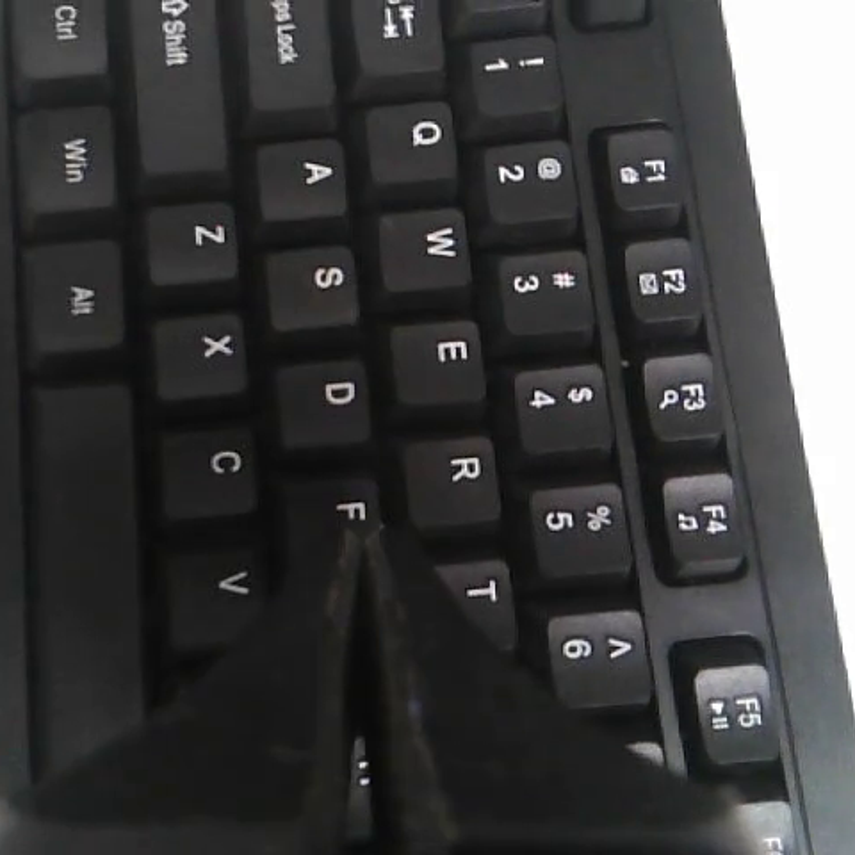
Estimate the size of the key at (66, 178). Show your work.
Real span ≈ 2.0 cm
Edges: (62, 111), (70, 230)
Apparent span = √((70 − 62)² + (230 − 111)²) = 119 px
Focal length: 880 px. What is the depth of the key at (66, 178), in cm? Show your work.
Depth = focal length × real span / apparent span = 880 × 2.0 / 119 = 14.8 cm
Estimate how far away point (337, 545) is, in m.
0.110
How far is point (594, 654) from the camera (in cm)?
13.0
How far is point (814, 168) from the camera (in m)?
0.165
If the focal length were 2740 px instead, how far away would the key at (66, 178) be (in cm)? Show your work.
Depth = focal length × real span / apparent span = 2740 × 2.0 / 119 = 46.1 cm
